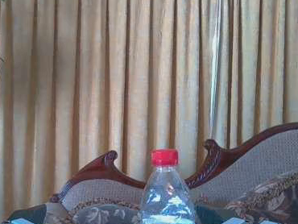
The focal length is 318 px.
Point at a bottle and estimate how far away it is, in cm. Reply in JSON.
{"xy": [167, 196], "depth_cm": 37.5}
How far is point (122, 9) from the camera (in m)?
2.31
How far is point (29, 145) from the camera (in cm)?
239.5
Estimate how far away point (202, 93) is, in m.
2.30
